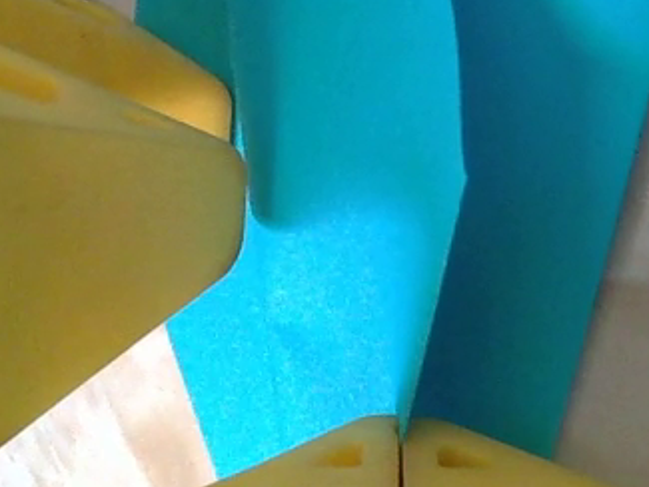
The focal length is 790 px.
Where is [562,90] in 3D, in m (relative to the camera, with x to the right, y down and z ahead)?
(0.025, -0.016, 0.079)

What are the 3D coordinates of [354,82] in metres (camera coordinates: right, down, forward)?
(0.004, -0.021, 0.100)

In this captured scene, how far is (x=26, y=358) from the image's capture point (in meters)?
0.075

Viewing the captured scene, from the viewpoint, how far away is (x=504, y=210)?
3.44 inches

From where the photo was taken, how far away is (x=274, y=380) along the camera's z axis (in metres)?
0.127

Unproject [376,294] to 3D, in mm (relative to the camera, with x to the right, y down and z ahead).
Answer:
(7, 7, 106)

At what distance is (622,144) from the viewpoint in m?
0.076

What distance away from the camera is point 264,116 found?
11.4cm

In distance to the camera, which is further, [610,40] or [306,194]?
[306,194]

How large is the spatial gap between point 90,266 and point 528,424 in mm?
51

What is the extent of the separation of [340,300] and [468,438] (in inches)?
1.28

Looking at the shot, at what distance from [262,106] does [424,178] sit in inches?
1.19

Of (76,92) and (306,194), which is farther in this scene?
(306,194)

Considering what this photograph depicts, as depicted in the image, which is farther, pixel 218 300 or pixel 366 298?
pixel 218 300

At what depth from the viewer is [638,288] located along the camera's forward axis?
80 millimetres

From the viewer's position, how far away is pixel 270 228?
0.119 meters

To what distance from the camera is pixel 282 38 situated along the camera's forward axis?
107mm

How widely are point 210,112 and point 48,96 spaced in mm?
44

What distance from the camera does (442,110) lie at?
0.091 m

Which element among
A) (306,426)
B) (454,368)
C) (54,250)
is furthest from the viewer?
(306,426)

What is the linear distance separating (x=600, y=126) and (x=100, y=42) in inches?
2.93

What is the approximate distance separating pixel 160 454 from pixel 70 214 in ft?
0.331

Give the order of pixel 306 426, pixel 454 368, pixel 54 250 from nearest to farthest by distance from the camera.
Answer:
1. pixel 54 250
2. pixel 454 368
3. pixel 306 426
